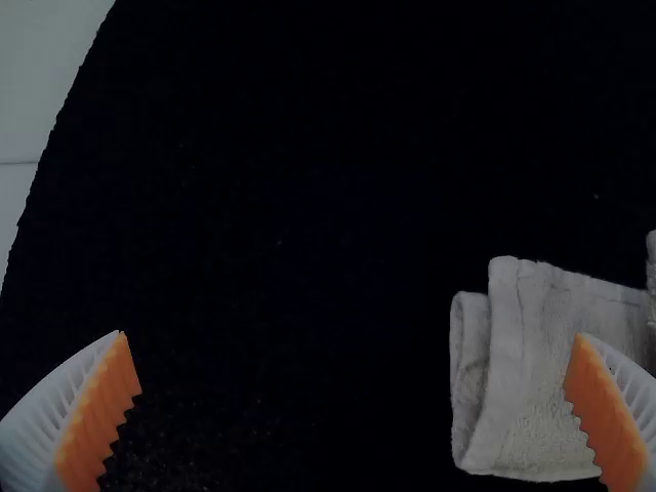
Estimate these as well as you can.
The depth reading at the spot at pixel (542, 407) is 20 centimeters.
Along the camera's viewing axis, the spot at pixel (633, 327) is 23 centimeters out.
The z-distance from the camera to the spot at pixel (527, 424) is 20 centimeters.
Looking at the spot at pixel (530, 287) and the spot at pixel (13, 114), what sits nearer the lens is the spot at pixel (530, 287).
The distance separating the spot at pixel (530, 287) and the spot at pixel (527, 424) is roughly 6 centimeters.
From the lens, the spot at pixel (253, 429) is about 24 centimeters away.
